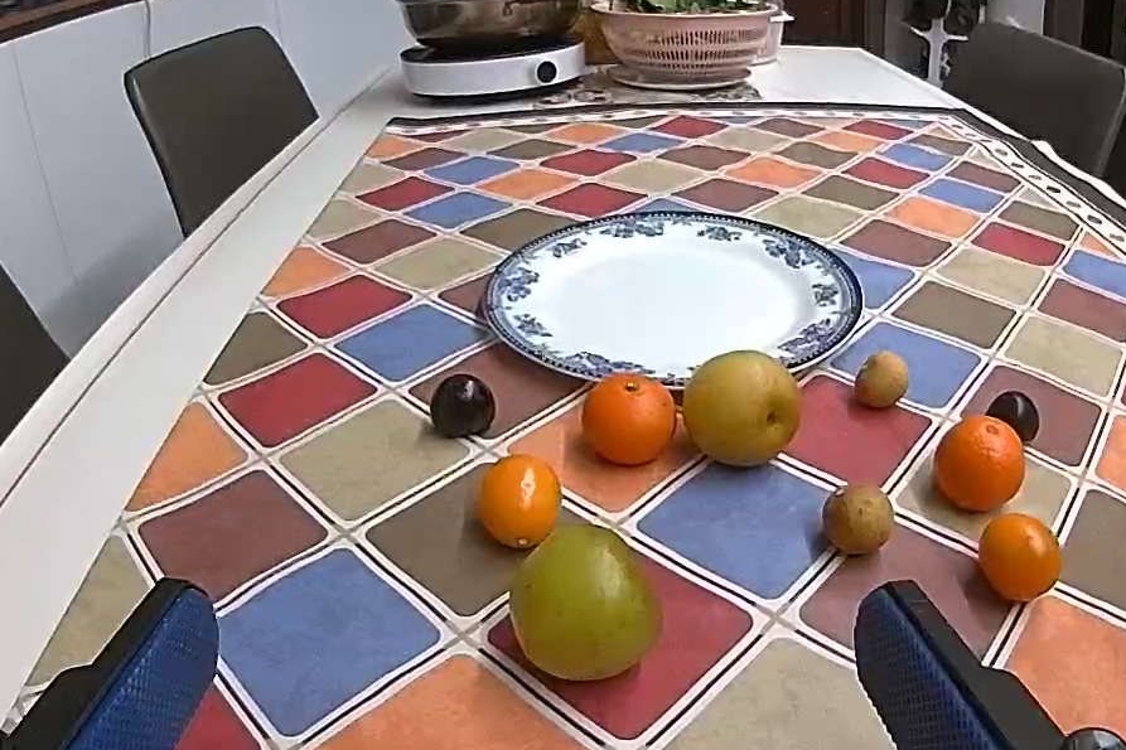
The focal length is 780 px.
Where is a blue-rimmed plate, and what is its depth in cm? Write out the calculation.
Position in the image: (660, 291)
Endpoints: (483, 298), (860, 298)
Span in the image = 860 - 483 = 377 px
Real span ≈ 21.7 cm
Distance from the camera = focal length * real span / span in the image = 780 * 21.7 / 377 = 44.9 cm
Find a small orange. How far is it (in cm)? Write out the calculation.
Position in the image: (624, 416)
Endpoints: (581, 419), (675, 419)
Span in the image = 675 - 581 = 94 px
Real span ≈ 3.9 cm
Distance from the camera = focal length * real span / span in the image = 780 * 3.9 / 94 = 32.4 cm
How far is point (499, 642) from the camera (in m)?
0.254
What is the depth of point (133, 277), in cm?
127.9
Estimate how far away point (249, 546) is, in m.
0.301
